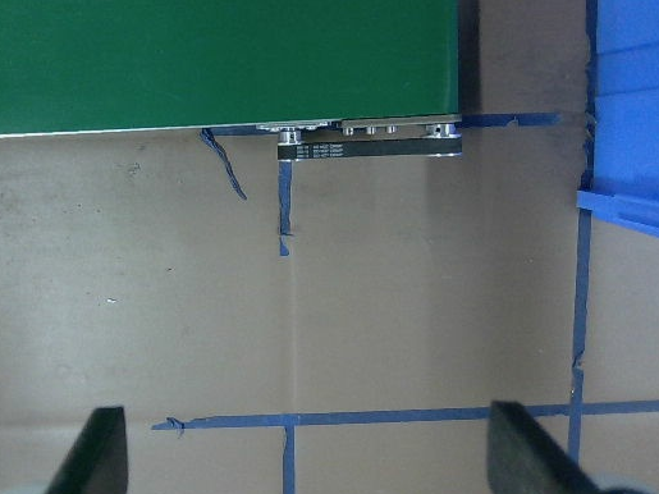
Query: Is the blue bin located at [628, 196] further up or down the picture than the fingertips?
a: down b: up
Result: b
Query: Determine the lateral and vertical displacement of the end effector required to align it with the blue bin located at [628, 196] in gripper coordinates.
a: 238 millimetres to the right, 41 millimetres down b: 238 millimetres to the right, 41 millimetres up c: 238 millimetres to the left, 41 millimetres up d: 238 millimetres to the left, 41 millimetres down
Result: b
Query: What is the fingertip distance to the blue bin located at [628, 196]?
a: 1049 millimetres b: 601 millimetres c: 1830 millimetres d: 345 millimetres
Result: d
